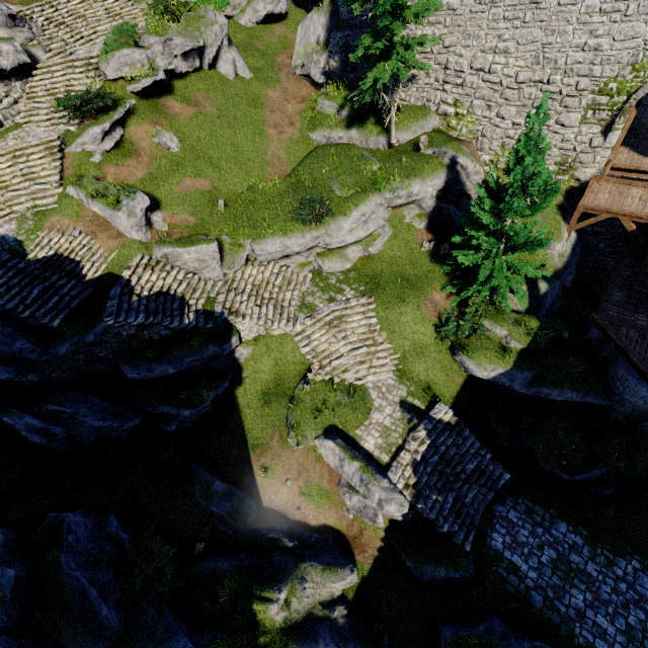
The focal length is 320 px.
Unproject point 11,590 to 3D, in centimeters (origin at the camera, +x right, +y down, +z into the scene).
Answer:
(-851, 727, 883)

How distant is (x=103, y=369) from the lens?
560 inches

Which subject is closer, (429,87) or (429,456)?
(429,456)

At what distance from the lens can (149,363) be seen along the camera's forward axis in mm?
13938

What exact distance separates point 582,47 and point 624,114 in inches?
132

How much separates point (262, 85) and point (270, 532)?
24.2 meters

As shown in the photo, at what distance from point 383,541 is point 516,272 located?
41.4 feet

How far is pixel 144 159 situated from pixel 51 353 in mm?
10292

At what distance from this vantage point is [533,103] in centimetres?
1538

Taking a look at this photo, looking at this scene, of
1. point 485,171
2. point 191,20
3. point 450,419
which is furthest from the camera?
point 191,20

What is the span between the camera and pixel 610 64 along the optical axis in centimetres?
1329

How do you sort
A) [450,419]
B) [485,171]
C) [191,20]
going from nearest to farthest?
[450,419] → [485,171] → [191,20]

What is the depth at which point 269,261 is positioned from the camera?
16984 millimetres

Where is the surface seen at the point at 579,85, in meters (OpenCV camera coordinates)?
(11.19, -10.44, 14.18)

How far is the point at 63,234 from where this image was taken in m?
14.6

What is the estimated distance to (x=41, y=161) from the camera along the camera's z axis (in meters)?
15.1

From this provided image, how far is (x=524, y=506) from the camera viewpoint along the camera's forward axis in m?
13.0

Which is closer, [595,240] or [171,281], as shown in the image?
[171,281]

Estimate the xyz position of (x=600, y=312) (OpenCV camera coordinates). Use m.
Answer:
(11.73, -0.49, 13.72)

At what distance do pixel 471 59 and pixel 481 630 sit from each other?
23.6 metres

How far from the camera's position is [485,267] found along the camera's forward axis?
522 inches

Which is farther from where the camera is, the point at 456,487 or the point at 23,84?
the point at 23,84

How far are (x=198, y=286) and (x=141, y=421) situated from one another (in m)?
6.82
